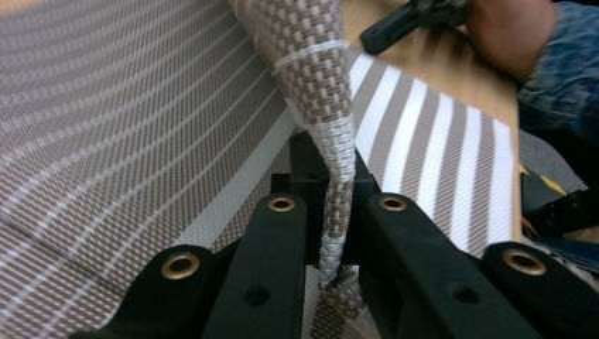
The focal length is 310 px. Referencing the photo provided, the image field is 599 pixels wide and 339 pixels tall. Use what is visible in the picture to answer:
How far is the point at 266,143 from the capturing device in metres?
0.19

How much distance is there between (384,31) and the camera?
0.22 m

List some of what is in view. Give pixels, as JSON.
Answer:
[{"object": "mat", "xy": [321, 134]}]
